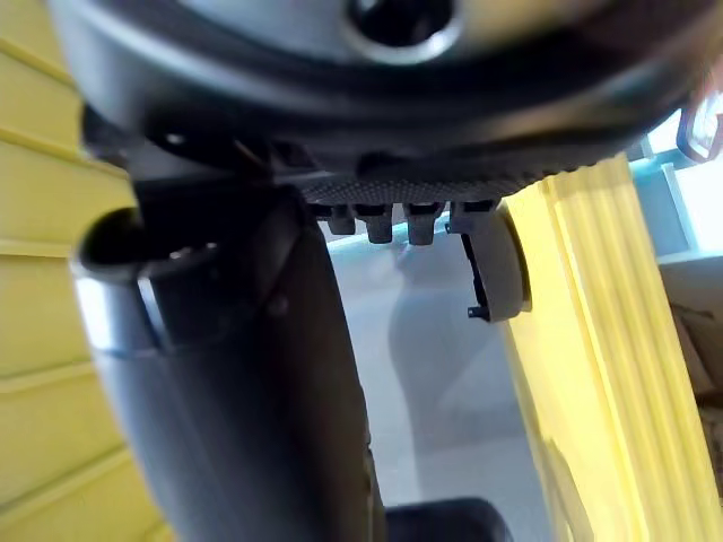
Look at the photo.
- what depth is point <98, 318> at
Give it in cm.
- Roughly 4.7 cm from the viewpoint.
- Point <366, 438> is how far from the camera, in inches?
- Approximately 3.6 in.
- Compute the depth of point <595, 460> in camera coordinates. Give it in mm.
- About 238 mm from the camera.
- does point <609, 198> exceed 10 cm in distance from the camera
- yes
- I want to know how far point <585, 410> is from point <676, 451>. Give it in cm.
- Just about 5.6 cm.
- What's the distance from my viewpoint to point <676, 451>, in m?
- Depth: 0.178 m.
